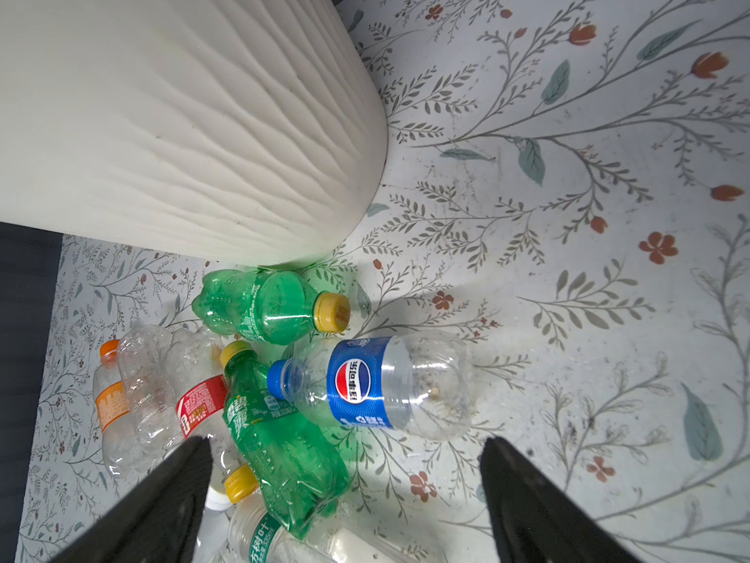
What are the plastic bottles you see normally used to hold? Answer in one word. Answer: Drinks
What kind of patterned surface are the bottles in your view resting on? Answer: A white floral-patterned surface
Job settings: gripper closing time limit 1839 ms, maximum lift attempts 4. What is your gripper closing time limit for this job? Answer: 1839 ms
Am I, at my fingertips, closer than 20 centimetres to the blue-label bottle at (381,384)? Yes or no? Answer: Yes.
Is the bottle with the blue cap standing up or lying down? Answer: Lying down
